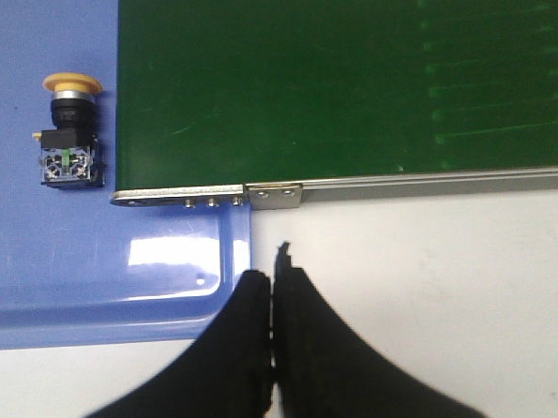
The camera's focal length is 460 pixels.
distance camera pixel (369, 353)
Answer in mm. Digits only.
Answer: 77
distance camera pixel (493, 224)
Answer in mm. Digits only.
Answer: 326
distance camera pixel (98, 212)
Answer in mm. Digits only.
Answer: 331
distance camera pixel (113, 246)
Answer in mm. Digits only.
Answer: 326
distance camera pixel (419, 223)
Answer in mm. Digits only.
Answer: 327
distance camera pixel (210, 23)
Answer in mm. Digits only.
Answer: 285
